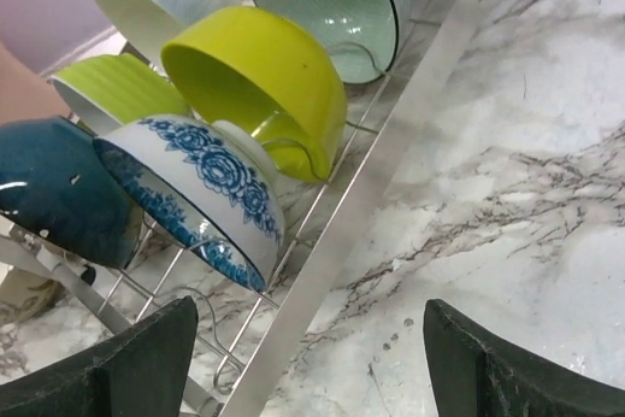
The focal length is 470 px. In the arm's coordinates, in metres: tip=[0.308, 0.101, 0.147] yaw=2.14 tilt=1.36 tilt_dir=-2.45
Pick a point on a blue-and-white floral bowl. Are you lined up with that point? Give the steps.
Blue-and-white floral bowl: at (199, 175)
Going straight down, the gripper lands at: (436, 381)
Gap right in the picture ≈ -0.059 m
Gap up in the picture ≈ 0.075 m
Picture right, in the arm's axes = (cos(yaw), sin(yaw)) = (cos(2.14), sin(2.14)) = (-0.539, 0.842)
Picture up, in the arm's axes = (-sin(yaw), cos(yaw)) = (-0.842, -0.539)
Move = gap right × picture right + gap up × picture up = -0.059 × (-0.539, 0.842) + 0.075 × (-0.842, -0.539) = (-0.031, -0.090) m
New position = tip + move = (0.308, 0.101) + (-0.031, -0.090) = (0.277, 0.011) m
Distance to move = √((-0.031)² + (-0.090)²) = 0.095 m
Lined up (within 0.02 m)? 0.095 ≥ 0.02, so no
